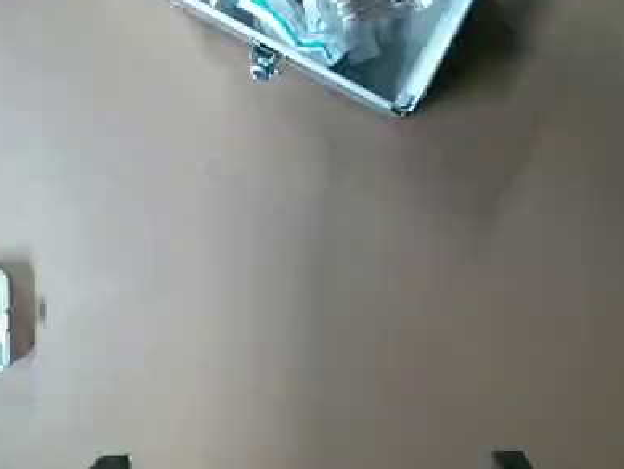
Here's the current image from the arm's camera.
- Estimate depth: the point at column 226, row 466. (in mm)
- 661 mm
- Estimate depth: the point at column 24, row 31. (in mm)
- 613 mm
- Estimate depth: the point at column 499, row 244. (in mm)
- 605 mm
